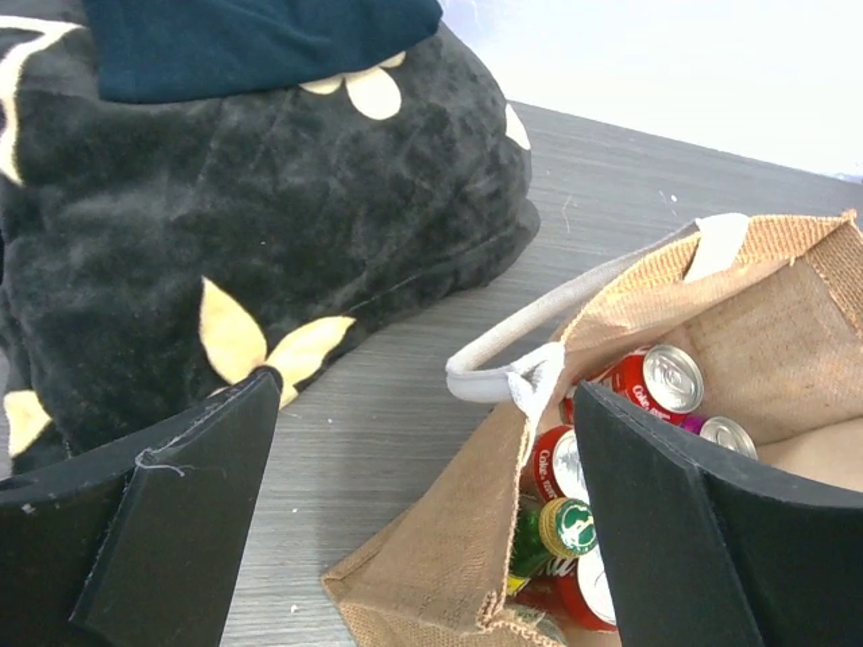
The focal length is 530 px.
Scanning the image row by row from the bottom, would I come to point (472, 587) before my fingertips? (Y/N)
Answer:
Y
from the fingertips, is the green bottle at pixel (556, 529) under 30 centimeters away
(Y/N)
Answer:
Y
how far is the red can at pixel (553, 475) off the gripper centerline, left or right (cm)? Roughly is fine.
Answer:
Right 8 centimeters
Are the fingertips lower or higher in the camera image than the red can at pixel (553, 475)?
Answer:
Higher
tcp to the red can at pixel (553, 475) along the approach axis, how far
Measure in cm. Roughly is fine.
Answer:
6 centimeters
